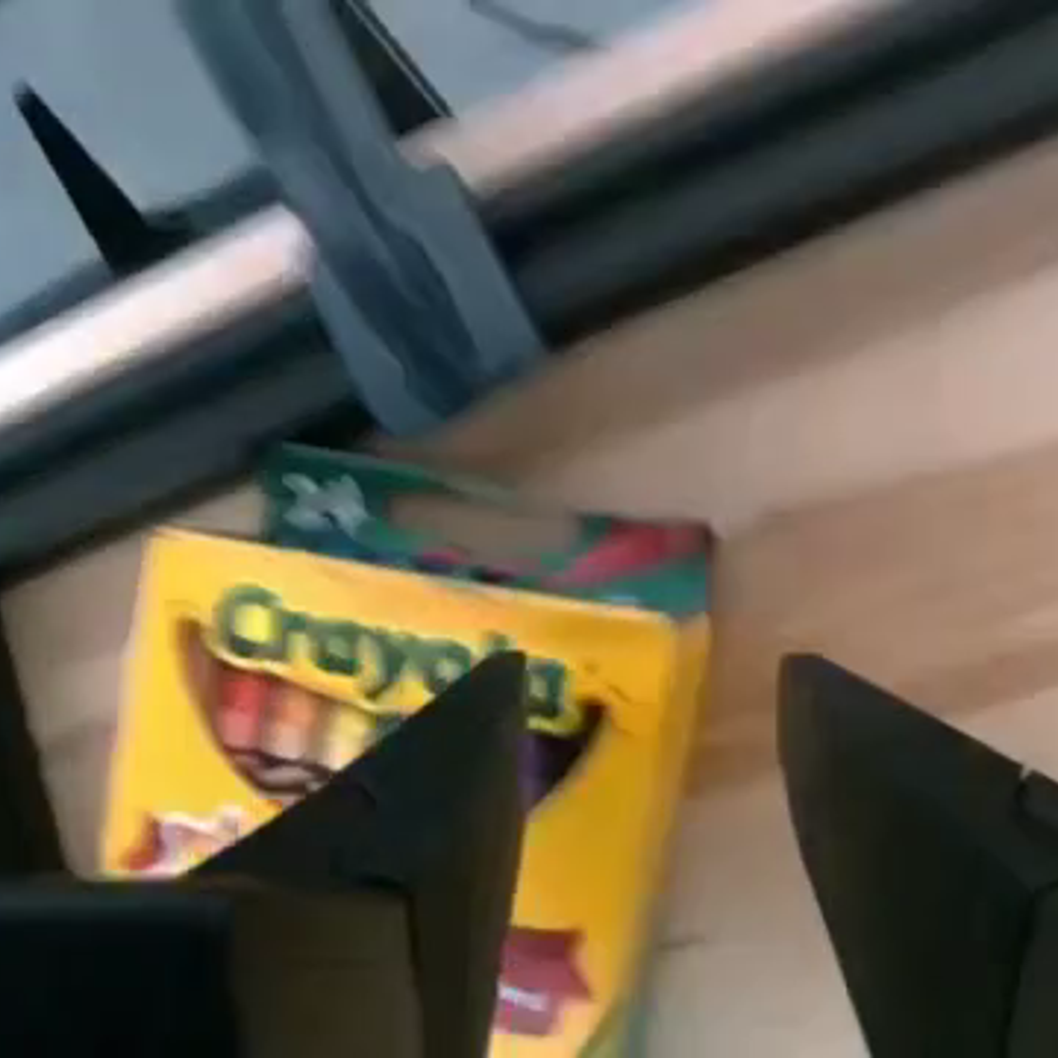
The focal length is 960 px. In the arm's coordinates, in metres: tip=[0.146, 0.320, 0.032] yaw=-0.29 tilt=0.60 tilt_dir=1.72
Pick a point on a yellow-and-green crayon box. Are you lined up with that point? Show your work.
Yellow-and-green crayon box: at (606, 815)
Spot straight below the gripper: (665, 703)
Gap right in the picture: about -0.008 m
Gap up in the picture: about -0.013 m
Picture right, in the arm's axes = (cos(yaw), sin(yaw)) = (cos(-0.29), sin(-0.29)) = (0.958, -0.286)
Picture up, in the arm's axes = (-sin(yaw), cos(yaw)) = (0.286, 0.958)
Move = gap right * picture right + gap up * picture up = -0.008 * (0.958, -0.286) + (-0.013) * (0.286, 0.958) = (-0.011, -0.010) m
New position = tip + move = (0.146, 0.320) + (-0.011, -0.010) = (0.135, 0.310) m
Distance to move = sqrt((-0.011)^2 + (-0.010)^2) = 0.015 m
Lined up (within 0.02 m)? 0.015 < 0.02, so yes
